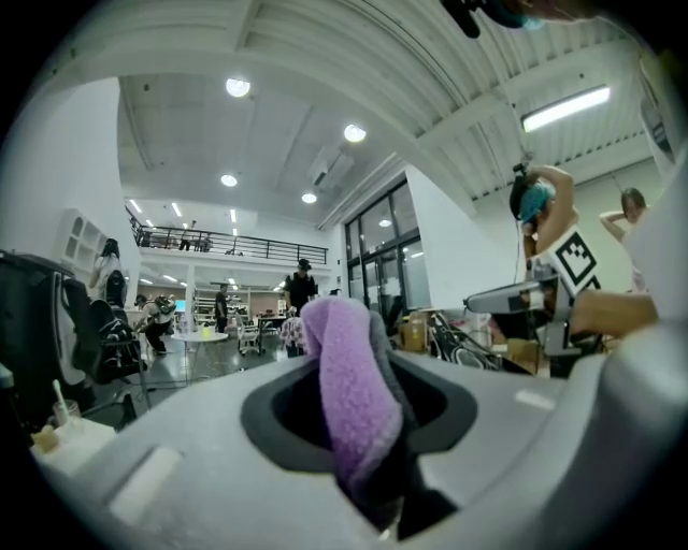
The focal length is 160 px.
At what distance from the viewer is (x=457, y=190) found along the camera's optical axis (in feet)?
6.462

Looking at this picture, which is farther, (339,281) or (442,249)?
(339,281)

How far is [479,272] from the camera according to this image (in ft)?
8.274

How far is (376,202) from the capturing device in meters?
5.369

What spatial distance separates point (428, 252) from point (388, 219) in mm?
2065

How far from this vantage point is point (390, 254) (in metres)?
4.752

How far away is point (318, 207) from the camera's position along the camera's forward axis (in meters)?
7.057

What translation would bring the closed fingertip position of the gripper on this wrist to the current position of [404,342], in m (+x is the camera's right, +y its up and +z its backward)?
(1.006, -1.306, -2.791)

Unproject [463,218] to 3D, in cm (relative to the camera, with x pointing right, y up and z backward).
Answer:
(222.4, 106.3, -277.4)

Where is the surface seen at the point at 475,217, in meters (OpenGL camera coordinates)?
(2.365, 1.043, -2.582)

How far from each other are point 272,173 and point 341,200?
2827 millimetres

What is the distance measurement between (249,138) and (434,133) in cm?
520.5

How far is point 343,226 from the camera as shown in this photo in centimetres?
658.5

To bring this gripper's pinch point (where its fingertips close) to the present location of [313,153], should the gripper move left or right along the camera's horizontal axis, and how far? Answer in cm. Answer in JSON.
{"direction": "left", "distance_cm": 127.7}

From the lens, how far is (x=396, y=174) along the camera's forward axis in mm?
4171

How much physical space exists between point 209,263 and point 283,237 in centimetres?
296.8

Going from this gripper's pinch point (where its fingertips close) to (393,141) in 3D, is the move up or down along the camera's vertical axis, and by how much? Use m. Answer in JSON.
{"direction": "up", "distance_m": 1.321}

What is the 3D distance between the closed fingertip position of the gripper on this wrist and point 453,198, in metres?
2.772

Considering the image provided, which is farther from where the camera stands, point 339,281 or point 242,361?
point 339,281

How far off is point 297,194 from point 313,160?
6.265 feet

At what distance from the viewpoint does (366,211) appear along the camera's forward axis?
19.127ft

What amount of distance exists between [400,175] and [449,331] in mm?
4674

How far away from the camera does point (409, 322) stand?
3.118 meters

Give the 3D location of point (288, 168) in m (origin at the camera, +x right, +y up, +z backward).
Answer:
(-2.264, 3.716, -4.998)

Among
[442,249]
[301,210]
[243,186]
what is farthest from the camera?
[301,210]

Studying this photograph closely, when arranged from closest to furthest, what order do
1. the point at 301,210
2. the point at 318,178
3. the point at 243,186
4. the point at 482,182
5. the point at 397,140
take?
the point at 397,140 → the point at 482,182 → the point at 318,178 → the point at 243,186 → the point at 301,210

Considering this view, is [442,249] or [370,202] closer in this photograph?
[442,249]
